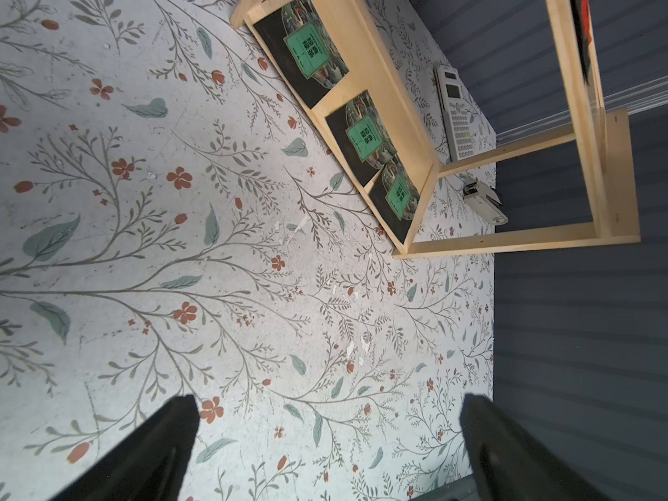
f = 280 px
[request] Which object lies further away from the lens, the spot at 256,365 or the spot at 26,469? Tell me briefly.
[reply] The spot at 256,365, I'd say.
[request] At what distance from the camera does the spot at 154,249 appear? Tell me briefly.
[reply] Maybe 0.20 meters.
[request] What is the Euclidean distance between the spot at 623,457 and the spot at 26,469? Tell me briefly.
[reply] Around 0.76 meters, point to point.
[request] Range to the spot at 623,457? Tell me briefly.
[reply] 0.48 meters or so.
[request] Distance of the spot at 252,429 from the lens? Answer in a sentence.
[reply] It's about 0.24 meters away.
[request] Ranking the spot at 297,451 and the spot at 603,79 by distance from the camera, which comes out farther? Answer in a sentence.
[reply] The spot at 603,79 is deeper.
